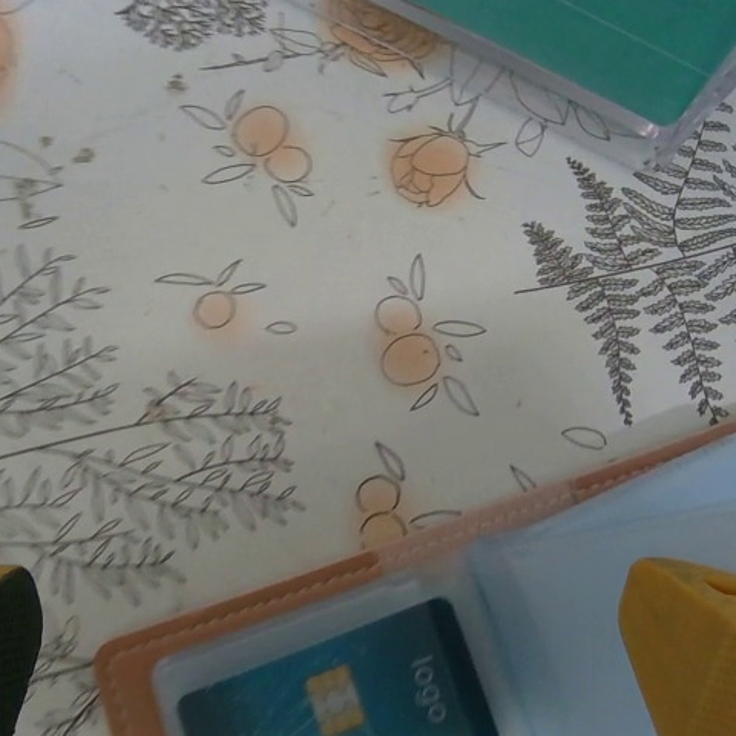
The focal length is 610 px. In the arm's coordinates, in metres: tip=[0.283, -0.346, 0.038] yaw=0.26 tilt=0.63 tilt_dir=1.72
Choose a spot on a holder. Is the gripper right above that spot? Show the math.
Holder: pixel (293, 606)
Where the gripper would land: (317, 567)
Gap right in the picture ≈ -0.005 m
Gap up in the picture ≈ -0.006 m
Picture right, in the arm's axes = (cos(yaw), sin(yaw)) = (cos(0.26), sin(0.26)) = (0.966, 0.257)
Picture up, in the arm's axes = (-sin(yaw), cos(yaw)) = (-0.257, 0.966)
Move = gap right · picture right + gap up · picture up = -0.005 · (0.966, 0.257) + (-0.006) · (-0.257, 0.966) = (-0.003, -0.007) m
Goal = tip + move = (0.283, -0.346) + (-0.003, -0.007) = (0.280, -0.353) m
Distance to move = √((-0.003)² + (-0.007)²) = 0.008 m
Lined up (within 0.02 m)? 0.008 < 0.02, so yes
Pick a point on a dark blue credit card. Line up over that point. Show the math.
Dark blue credit card: pixel (338, 698)
Where the gripper would land: (317, 567)
Gap right in the picture ≈ 0.004 m
Gap up in the picture ≈ -0.022 m
Picture right, in the arm's axes = (cos(yaw), sin(yaw)) = (cos(0.26), sin(0.26)) = (0.966, 0.257)
Picture up, in the arm's axes = (-sin(yaw), cos(yaw)) = (-0.257, 0.966)
Move = gap right · picture right + gap up · picture up = 0.004 · (0.966, 0.257) + (-0.022) · (-0.257, 0.966) = (0.010, -0.020) m
Goal = tip + move = (0.283, -0.346) + (0.010, -0.020) = (0.293, -0.366) m
Distance to move = √(0.010² + (-0.020)²) = 0.022 m
Lined up to begin with (within 0.02 m)? 0.022 ≥ 0.02, so no
